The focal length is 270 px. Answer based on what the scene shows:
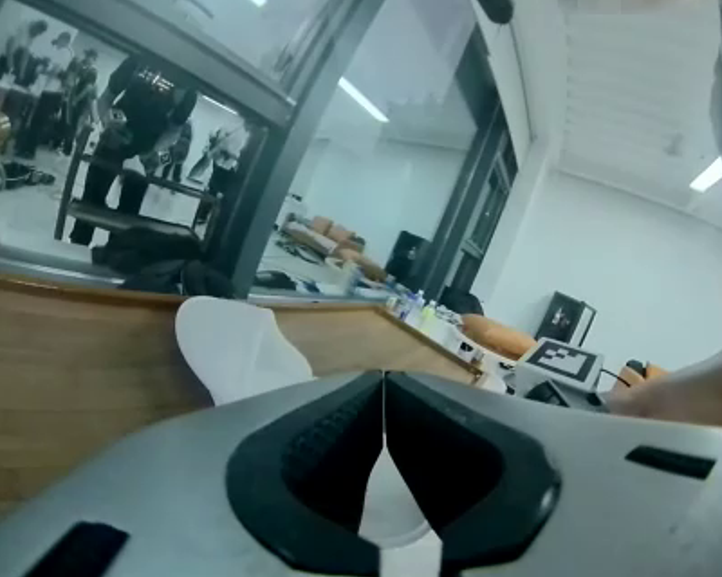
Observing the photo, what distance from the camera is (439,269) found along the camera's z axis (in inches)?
86.10

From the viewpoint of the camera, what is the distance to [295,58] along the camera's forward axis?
610mm

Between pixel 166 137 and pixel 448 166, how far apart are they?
1.870 metres

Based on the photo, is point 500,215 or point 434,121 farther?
point 500,215

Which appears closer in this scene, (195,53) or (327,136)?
(195,53)

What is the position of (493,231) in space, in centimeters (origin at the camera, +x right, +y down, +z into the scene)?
(147.1, -60.2, 276.1)

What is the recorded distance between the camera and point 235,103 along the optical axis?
57.7cm

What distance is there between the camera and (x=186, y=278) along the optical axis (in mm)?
634

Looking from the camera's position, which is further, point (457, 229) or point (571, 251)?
point (571, 251)

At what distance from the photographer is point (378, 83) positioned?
3.456 feet

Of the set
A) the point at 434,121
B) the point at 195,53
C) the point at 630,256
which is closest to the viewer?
the point at 195,53

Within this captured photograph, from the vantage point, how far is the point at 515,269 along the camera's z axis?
3255mm

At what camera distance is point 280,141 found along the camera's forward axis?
2.247ft

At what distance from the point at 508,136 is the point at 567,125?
50.10 inches

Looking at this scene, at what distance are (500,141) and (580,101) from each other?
3.903 feet

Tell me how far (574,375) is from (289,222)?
3.851 feet

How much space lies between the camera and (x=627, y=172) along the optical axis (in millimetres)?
2417

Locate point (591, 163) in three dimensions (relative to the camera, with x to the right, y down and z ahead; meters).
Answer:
(3.116, -1.587, 2.698)

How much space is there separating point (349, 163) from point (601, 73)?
96.26 inches

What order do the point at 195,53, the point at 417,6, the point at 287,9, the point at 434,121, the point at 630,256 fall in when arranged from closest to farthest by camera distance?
the point at 195,53, the point at 287,9, the point at 417,6, the point at 434,121, the point at 630,256

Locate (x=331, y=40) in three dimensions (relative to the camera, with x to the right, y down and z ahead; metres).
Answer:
(-0.100, -0.725, 0.601)

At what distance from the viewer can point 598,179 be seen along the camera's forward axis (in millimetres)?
2664

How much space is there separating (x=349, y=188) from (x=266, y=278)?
0.610m
